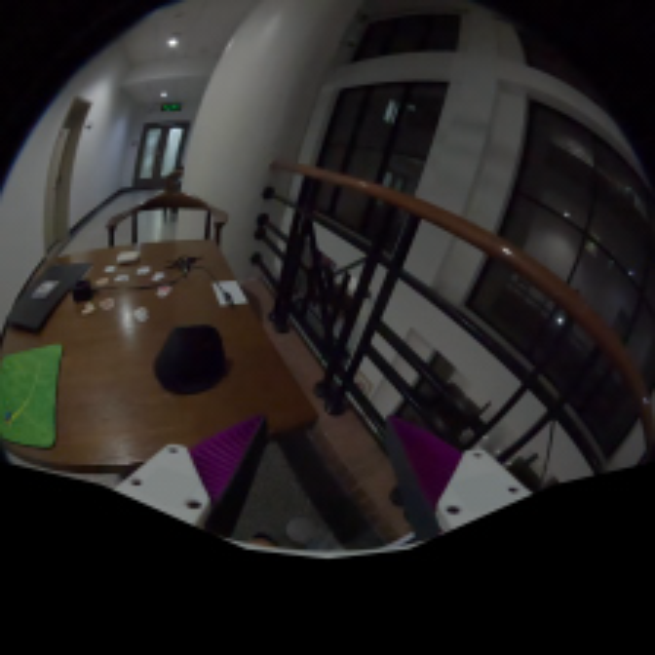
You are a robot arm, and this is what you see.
quick q: the brown wooden bench at column 133, row 396 under 20in from the cam? -> Yes
So how far away from us is the spot at pixel column 366, row 486 in this picture? I need it in inches. -> 32.2in
Camera distance of the dark mouse at column 191, row 361? I need it in inches. -> 12.1in
Depth of the spot at pixel column 241, row 387 from the viewer? I need it in inches. -> 13.4in
Who's closer to the camera, the spot at pixel column 440, row 276 or the wooden handrail at column 440, row 220? -> The wooden handrail at column 440, row 220
The spot at pixel column 513, row 288 vs the spot at pixel column 387, row 396, which is nearer the lens? -> The spot at pixel column 387, row 396
